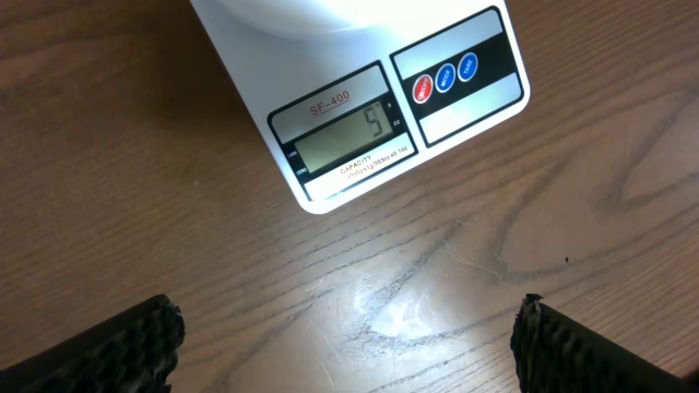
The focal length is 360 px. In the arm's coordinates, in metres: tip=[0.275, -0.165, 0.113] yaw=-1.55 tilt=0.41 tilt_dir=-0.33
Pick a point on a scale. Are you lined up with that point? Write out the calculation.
Scale: at (459, 76)
Where the gripper would land: (321, 238)
Error right in the image ≈ 0.075 m
Error up in the image ≈ 0.094 m
Image right, in the arm's axes = (cos(yaw), sin(yaw)) = (cos(-1.55), sin(-1.55)) = (0.021, -1.000)
Image up, in the arm's axes = (-sin(yaw), cos(yaw)) = (1.000, 0.021)
Move = error right × image right + error up × image up = 0.075 × (0.021, -1.000) + 0.094 × (1.000, 0.021) = (0.096, -0.073) m
Goal = tip + move = (0.275, -0.165) + (0.096, -0.073) = (0.371, -0.238) m
Distance to move = √(0.096² + (-0.073)²) = 0.121 m
Lined up (within 0.02 m)? 0.121 ≥ 0.02, so no
